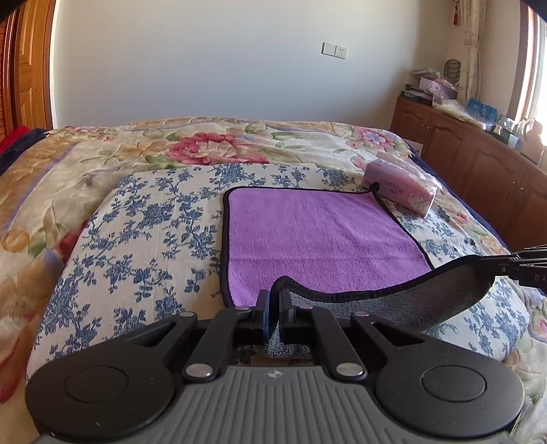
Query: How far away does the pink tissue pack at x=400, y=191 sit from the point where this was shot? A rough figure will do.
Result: 19 inches or so.
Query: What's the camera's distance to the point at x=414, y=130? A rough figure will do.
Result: 59 inches from the camera.
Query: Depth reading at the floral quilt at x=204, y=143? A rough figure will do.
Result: The camera is 27 inches from the floral quilt at x=204, y=143.
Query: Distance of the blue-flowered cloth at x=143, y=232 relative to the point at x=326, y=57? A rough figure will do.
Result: The distance is about 66 inches.
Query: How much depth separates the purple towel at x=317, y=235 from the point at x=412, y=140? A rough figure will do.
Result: Depth difference is 47 inches.
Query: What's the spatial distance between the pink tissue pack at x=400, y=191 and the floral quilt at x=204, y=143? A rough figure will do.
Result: 21 inches
